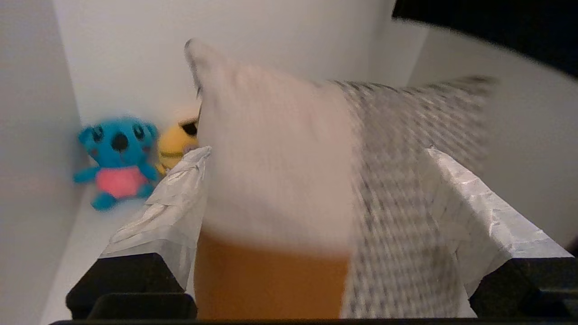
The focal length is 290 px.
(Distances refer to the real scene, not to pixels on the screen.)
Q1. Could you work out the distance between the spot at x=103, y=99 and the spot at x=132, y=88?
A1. 5.8 centimeters

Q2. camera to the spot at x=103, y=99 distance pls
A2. 58.0 centimeters

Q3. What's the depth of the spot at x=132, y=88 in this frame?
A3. 59.2 centimeters

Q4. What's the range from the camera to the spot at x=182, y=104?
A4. 65.2 centimeters

